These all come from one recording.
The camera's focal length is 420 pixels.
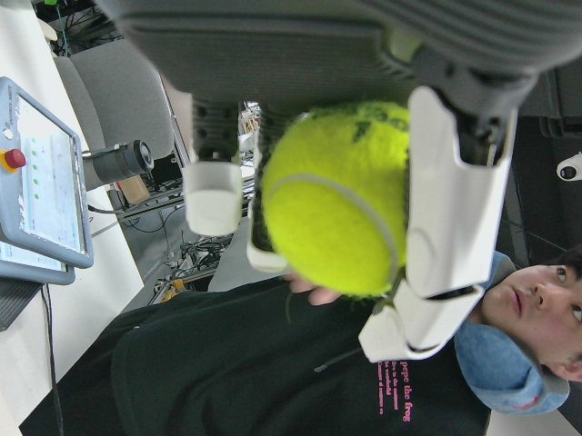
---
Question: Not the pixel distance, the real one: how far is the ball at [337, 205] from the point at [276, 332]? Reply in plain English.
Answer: The distance from the ball at [337, 205] to the point at [276, 332] is 65.9cm.

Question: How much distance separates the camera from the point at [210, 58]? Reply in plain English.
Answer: The image puts the point at [210, 58] at a depth of 8.7cm.

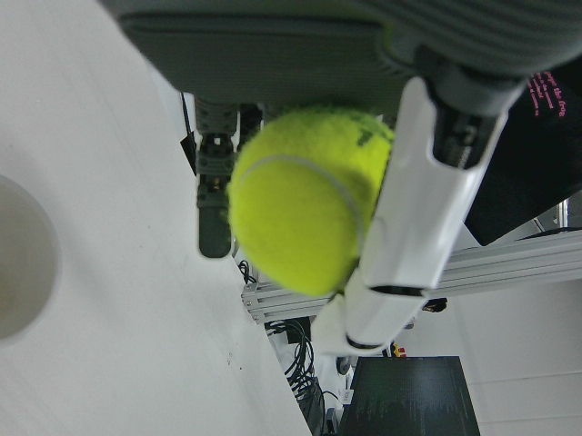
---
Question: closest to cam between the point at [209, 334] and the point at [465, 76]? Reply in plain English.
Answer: Between the point at [209, 334] and the point at [465, 76], the one that comes first in depth is the point at [465, 76].

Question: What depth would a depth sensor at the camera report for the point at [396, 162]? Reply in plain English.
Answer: The distance from the camera to the point at [396, 162] comes out to 8.1cm.

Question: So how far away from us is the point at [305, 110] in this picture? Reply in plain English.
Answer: From the lens, the point at [305, 110] is about 10.3cm away.

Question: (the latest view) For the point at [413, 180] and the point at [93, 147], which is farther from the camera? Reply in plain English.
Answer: Depth comparison of the point at [413, 180] and the point at [93, 147]: the farther is the point at [93, 147].

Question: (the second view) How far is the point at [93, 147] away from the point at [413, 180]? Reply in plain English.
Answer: The point at [93, 147] and the point at [413, 180] sit about 42.0cm from each other.

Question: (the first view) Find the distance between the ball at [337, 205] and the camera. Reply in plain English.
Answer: Seen from the camera, the ball at [337, 205] lies at a depth of 9.8cm.

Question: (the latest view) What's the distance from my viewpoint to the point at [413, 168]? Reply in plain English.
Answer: The range from the camera to the point at [413, 168] is 7.8cm.

